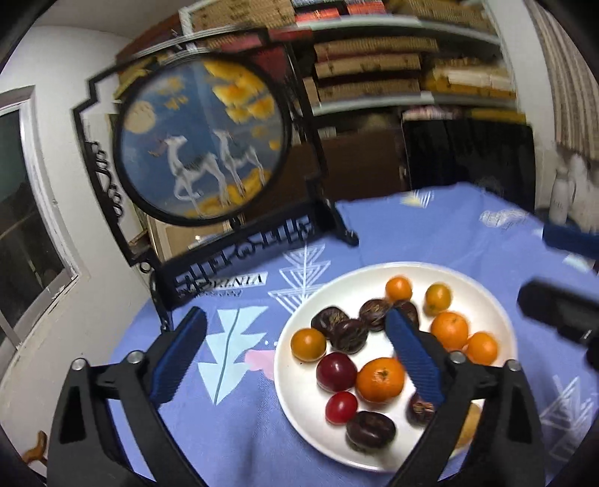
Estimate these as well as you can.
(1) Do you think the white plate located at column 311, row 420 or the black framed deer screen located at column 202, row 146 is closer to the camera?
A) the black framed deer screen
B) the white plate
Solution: B)
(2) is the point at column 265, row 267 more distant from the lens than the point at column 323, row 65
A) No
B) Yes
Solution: A)
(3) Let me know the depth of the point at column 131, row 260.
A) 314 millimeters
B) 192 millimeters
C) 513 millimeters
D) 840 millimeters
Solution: A)
